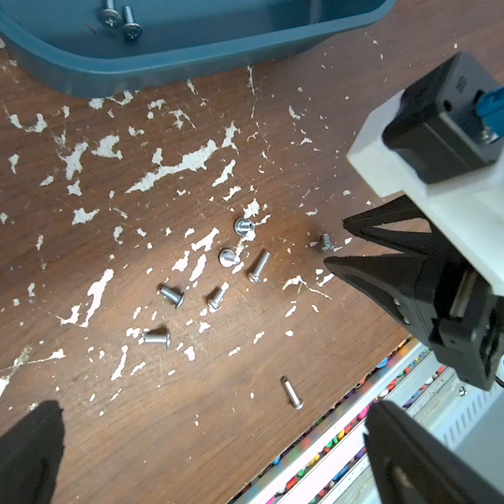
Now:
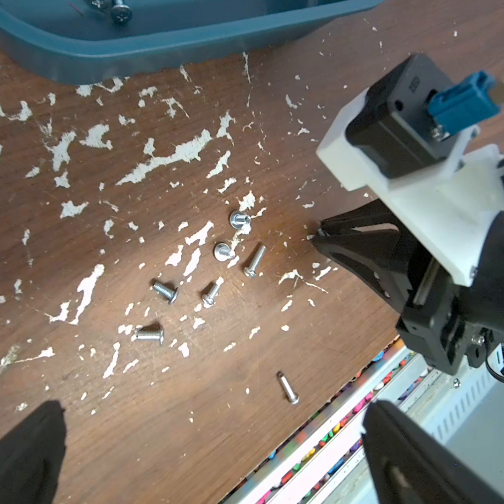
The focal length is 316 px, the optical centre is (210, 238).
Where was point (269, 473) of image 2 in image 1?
[273, 478]
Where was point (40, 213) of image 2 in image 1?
[54, 220]
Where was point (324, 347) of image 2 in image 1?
[328, 353]
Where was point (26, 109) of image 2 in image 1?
[42, 121]
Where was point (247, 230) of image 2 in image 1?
[251, 236]
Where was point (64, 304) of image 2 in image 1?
[75, 307]
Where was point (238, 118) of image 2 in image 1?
[242, 129]
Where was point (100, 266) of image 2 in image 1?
[110, 271]
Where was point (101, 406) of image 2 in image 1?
[109, 407]
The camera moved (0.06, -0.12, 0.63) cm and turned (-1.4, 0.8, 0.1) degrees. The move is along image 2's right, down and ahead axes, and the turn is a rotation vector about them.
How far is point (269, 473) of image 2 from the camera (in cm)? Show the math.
Match in image 1: (273, 478)
Lens distortion: small, but non-square pixels can throw off triangulation
Depth by eye ≈ 24.3 cm
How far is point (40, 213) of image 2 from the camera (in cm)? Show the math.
Match in image 1: (54, 220)
Lens distortion: small
Without the rotation = (54, 220) rotated by (1.4, -0.8, -0.1) degrees = (48, 212)
Shift in x = 48 − 40 = 8 px, too small to triangulate
Depth by eye ≈ 16.9 cm
